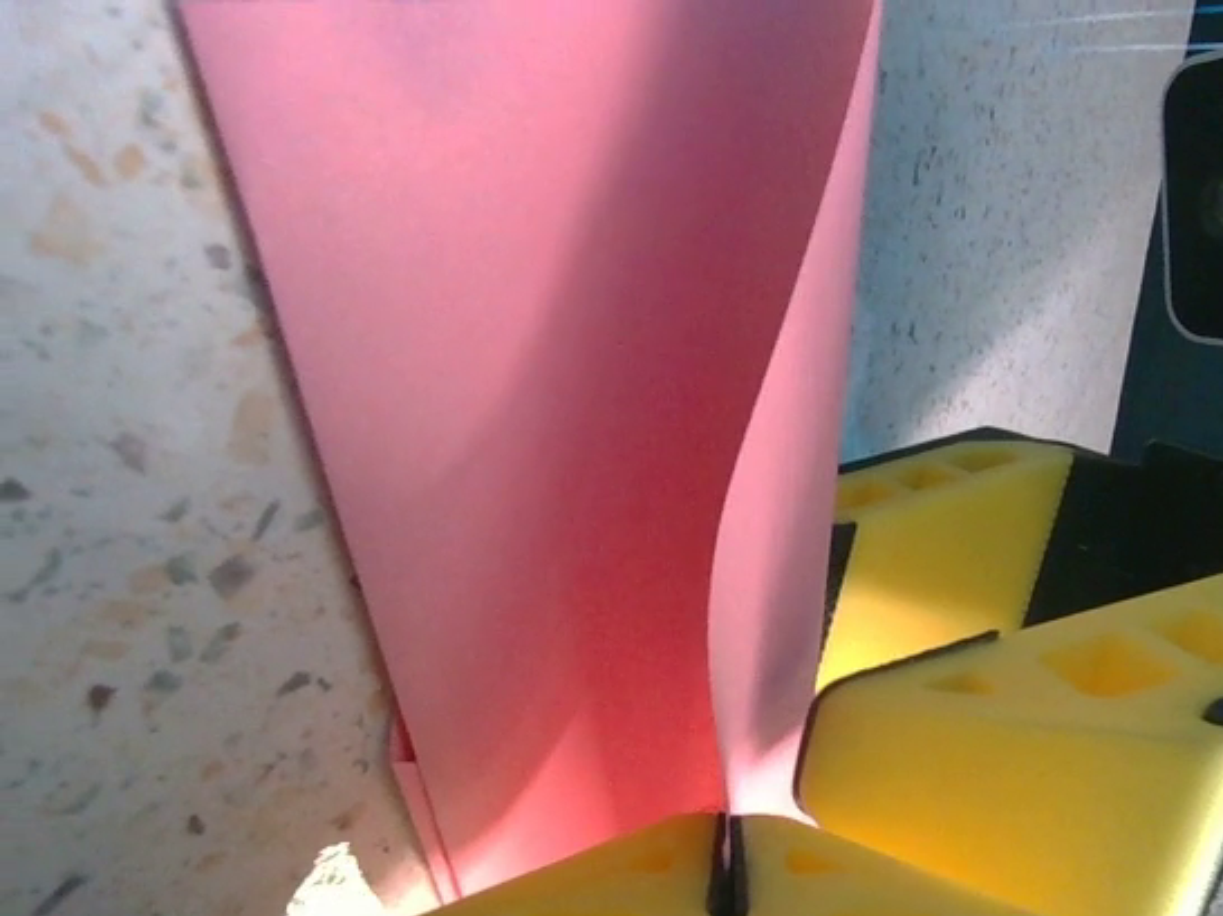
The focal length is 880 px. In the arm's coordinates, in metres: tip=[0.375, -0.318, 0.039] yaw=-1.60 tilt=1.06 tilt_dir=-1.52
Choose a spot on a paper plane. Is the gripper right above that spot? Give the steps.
Paper plane: pixel (561, 404)
Spot straight below the gripper: (576, 792)
Offset right in the image: about 0.003 m
Offset up in the image: about 0.045 m
Image right, in the arm's axes = (cos(yaw), sin(yaw)) = (cos(-1.60), sin(-1.60)) = (-0.029, -1.000)
Image up, in the arm's axes = (-sin(yaw), cos(yaw)) = (1.000, -0.029)
Move = offset right * image right + offset up * image up = 0.003 * (-0.029, -1.000) + 0.045 * (1.000, -0.029) = (0.045, -0.004) m
Goal = tip + move = (0.375, -0.318) + (0.045, -0.004) = (0.420, -0.322) m
Distance to move = sqrt(0.045^2 + (-0.004)^2) = 0.045 m
Lined up (within 0.02 m)? 0.045 >= 0.02, so no
